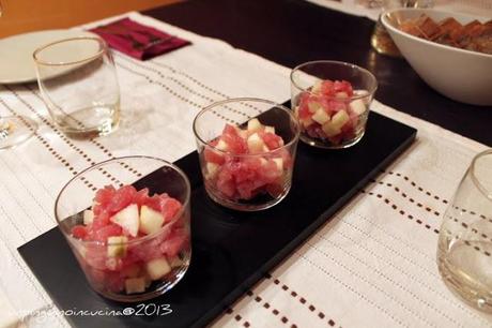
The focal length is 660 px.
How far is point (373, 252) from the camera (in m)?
0.45
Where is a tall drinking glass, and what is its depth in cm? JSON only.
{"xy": [79, 86], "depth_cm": 63.4}
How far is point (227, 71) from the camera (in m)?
0.70
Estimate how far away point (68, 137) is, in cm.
58.3
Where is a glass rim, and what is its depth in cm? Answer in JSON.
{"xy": [138, 238], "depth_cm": 38.8}
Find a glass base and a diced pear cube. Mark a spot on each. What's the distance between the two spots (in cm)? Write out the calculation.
Glass base: at (152, 288), depth: about 41.2 cm
Diced pear cube: at (128, 219), depth: about 39.7 cm
Difference across the image: about 4.6 cm
Depth difference = 41.2 - 39.7 = 1.5 cm
Straight-line distance = sqrt(difference across the image^2 + depth difference^2) = sqrt(4.6^2 + 1.5^2) = 4.8 cm
